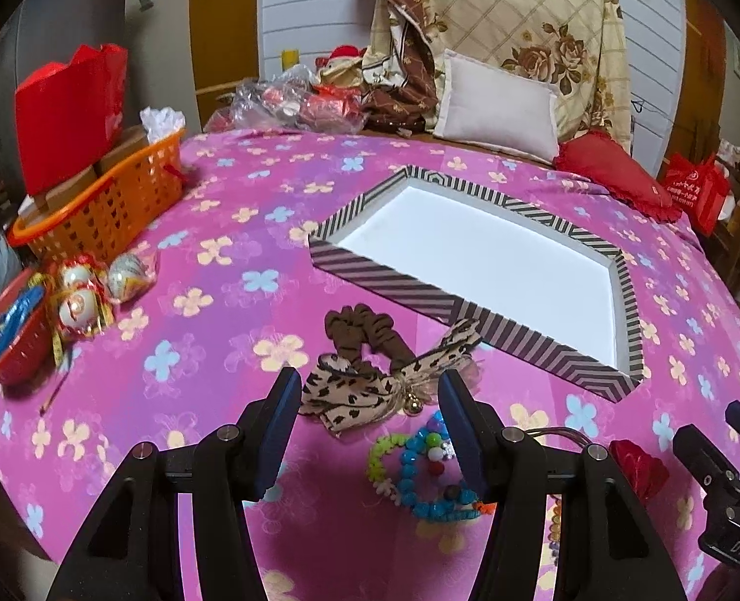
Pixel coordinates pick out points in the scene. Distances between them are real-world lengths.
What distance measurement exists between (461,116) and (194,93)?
1130mm

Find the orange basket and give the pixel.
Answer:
[101, 203]

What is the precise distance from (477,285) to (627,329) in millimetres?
171

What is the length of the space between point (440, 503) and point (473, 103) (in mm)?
970

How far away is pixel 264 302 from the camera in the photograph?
265mm

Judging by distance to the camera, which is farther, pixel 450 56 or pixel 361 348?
pixel 450 56

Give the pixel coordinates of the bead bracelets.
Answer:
(421, 468)

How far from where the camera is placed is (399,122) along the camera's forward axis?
2.486 ft

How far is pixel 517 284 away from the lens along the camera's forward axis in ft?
0.948

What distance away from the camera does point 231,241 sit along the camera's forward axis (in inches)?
12.24

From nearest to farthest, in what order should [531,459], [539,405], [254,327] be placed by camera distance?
[531,459], [539,405], [254,327]

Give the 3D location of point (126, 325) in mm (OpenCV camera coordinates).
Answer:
(-247, 25, 235)

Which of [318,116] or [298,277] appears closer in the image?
[298,277]

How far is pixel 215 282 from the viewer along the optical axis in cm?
28.1

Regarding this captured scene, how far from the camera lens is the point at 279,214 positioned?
0.374 metres

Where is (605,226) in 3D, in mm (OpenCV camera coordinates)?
(430, -137, 421)

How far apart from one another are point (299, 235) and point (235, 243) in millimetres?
73

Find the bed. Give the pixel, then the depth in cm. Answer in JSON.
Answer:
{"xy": [214, 256], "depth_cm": 30.2}

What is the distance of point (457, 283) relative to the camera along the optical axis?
0.286m

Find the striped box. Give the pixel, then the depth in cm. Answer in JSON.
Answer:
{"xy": [421, 288], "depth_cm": 23.8}

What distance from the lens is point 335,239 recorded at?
0.313 metres
